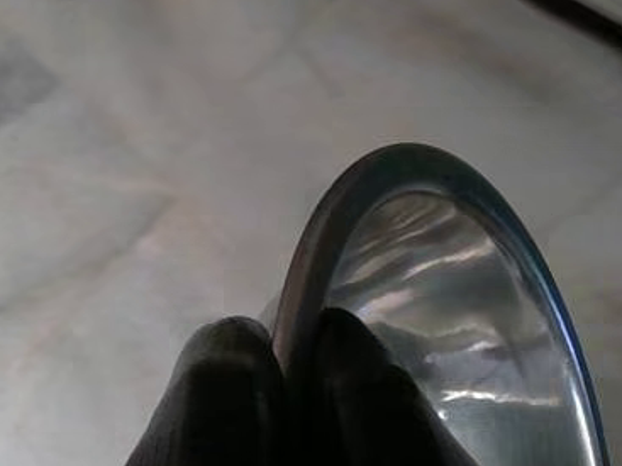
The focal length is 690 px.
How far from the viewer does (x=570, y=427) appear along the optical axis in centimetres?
18.5

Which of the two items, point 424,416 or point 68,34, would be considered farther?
point 68,34

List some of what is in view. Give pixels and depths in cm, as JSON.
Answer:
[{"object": "carried bowl", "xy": [477, 382], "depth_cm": 18.0}]

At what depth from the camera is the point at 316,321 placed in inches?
3.68

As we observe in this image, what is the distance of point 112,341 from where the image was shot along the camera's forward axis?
670 mm

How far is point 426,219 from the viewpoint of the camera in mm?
158

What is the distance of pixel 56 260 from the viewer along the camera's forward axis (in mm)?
685

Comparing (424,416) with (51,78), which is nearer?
(424,416)

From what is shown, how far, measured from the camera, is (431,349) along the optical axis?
0.172m

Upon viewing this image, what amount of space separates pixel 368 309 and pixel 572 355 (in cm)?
6.2

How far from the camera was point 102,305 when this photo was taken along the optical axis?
0.677 metres

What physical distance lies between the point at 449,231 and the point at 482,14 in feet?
2.488

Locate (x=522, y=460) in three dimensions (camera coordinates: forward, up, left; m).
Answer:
(0.182, -0.059, -0.055)

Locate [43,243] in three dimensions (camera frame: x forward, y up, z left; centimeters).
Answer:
(68.9, -1.0, 27.6)

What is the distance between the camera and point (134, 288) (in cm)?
68.2

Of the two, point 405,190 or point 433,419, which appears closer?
point 433,419

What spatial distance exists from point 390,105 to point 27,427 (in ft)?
1.738
